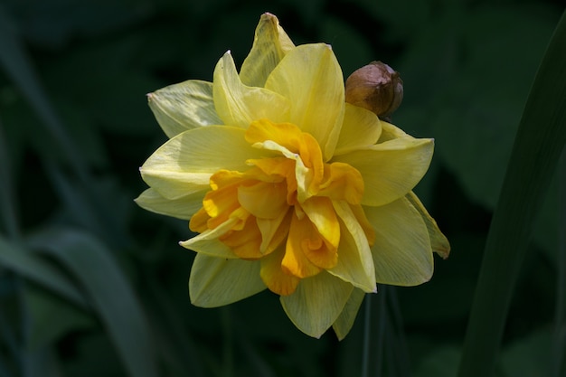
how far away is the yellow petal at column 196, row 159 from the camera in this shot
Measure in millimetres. Approx. 302 mm
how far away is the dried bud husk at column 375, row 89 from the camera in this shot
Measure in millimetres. Approx. 277 mm
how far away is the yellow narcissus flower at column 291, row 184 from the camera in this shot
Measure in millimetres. Approx. 293 mm
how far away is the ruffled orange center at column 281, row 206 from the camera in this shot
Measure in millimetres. Approx. 297 mm
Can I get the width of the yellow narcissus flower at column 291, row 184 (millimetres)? Approx. 79 mm
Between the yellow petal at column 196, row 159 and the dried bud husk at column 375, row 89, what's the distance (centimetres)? Approx. 5.4 cm
